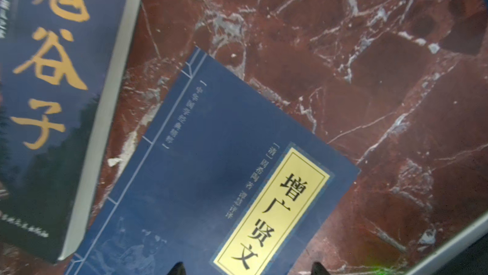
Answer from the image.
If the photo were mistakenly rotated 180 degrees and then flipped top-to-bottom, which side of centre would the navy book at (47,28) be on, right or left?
Right
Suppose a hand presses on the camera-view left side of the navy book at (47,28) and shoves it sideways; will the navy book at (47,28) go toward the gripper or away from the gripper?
Toward the gripper
